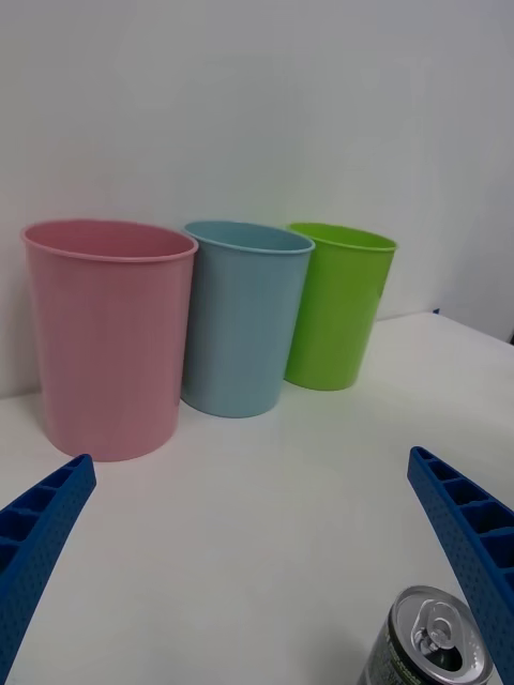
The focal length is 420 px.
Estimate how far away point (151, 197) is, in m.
0.524
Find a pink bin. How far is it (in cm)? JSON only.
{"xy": [107, 331], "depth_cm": 38.3}
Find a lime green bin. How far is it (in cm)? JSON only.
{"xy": [335, 304], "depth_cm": 58.4}
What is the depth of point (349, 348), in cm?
62.2
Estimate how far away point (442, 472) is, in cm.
13.3
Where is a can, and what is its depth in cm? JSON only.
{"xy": [428, 639], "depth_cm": 22.2}
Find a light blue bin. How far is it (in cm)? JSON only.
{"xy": [240, 316], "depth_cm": 49.0}
